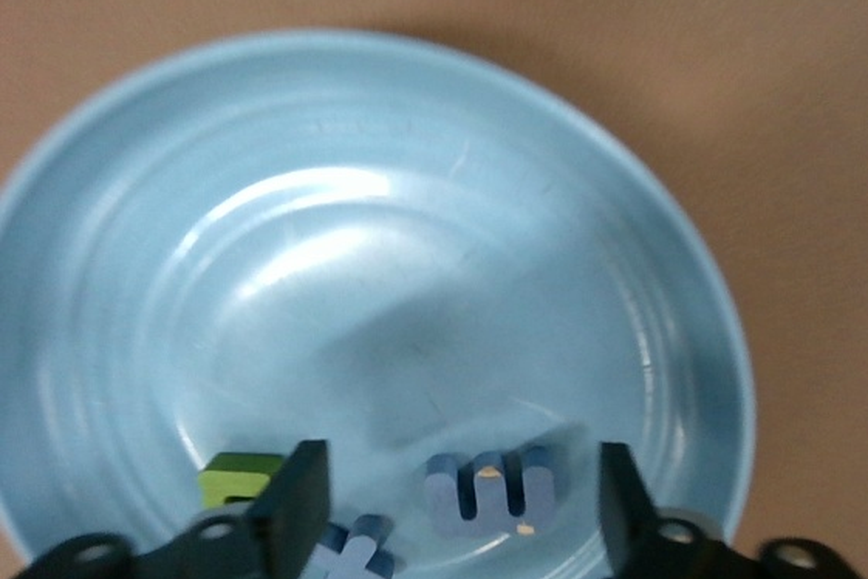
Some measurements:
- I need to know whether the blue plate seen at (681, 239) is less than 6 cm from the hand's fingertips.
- No.
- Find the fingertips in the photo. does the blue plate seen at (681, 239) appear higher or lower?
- Higher.
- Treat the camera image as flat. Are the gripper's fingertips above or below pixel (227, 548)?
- Above.
